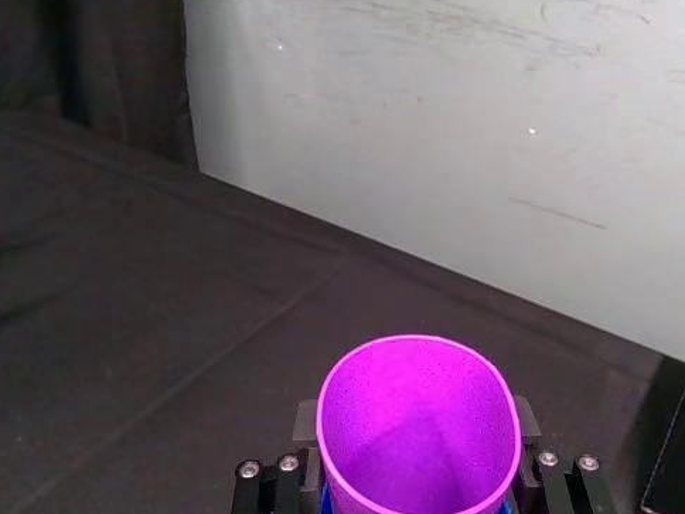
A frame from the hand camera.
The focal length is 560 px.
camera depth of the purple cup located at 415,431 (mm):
190
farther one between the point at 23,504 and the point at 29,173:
point at 29,173
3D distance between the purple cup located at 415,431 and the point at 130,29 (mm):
754
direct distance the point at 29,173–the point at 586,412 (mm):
591
